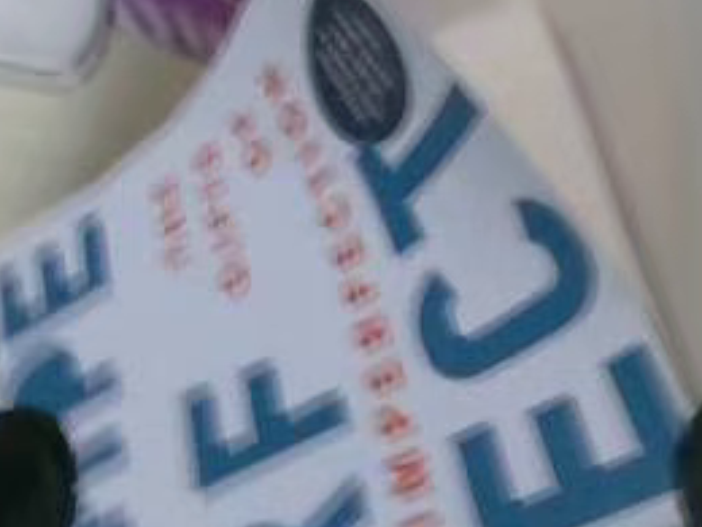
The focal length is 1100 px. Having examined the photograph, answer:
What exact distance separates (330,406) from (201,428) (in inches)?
1.39

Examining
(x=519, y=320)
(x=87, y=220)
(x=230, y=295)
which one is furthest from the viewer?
(x=87, y=220)

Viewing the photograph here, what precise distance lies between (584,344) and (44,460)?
0.381 ft

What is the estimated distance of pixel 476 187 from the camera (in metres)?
0.214

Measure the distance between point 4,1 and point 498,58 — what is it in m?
0.158

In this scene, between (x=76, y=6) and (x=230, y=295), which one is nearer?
(x=230, y=295)

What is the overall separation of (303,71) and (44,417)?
6.53 inches

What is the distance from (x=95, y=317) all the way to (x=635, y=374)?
14.6 cm

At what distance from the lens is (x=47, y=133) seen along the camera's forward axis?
1.048ft

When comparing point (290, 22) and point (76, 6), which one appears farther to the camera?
point (76, 6)

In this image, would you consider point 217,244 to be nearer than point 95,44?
Yes

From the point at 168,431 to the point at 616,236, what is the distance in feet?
0.350

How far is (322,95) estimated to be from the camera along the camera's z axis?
0.248 meters

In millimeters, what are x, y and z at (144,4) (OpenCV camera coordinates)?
(-61, -76, 318)

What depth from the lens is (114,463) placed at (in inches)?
9.83

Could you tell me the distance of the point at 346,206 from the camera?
0.235 meters

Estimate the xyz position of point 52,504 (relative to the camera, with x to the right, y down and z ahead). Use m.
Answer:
(-0.027, 0.021, 0.096)

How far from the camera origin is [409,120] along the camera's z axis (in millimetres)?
229

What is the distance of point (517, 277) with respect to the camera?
202mm

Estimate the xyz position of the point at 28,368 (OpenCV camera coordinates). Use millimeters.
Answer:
(-85, 28, 283)

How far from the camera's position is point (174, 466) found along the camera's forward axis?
23.8 cm

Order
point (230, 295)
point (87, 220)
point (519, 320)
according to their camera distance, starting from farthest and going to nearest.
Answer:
1. point (87, 220)
2. point (230, 295)
3. point (519, 320)

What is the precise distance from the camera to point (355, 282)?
0.742 feet
